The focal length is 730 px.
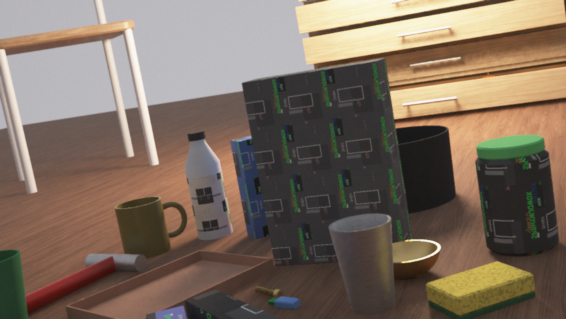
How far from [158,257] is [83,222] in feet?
1.544

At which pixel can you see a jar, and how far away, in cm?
[517,195], 86.7 cm

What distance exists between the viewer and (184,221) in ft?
4.036

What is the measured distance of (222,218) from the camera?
48.71 inches

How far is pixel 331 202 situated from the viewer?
974mm

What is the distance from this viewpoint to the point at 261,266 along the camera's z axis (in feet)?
3.226

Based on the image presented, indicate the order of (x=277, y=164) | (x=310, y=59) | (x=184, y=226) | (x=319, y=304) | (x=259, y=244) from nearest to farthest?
(x=319, y=304)
(x=277, y=164)
(x=259, y=244)
(x=184, y=226)
(x=310, y=59)

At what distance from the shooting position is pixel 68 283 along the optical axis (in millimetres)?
1051

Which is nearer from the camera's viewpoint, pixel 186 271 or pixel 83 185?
pixel 186 271

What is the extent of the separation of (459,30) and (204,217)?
1.290 m

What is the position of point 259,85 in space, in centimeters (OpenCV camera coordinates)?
(-3.1, -9.9, 97.4)

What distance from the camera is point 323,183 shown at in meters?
0.973

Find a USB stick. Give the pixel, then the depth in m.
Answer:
[285, 302], 0.845 m

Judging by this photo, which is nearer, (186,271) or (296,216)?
(296,216)

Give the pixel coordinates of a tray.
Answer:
(172,285)

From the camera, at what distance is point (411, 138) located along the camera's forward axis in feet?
4.391

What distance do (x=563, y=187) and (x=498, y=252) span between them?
341mm

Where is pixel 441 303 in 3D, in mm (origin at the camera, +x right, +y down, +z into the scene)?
(165, 149, 753)

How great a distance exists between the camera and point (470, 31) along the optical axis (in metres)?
2.205

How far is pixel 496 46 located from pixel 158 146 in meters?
1.320

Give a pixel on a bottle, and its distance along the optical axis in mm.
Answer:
(206, 189), 1223 mm
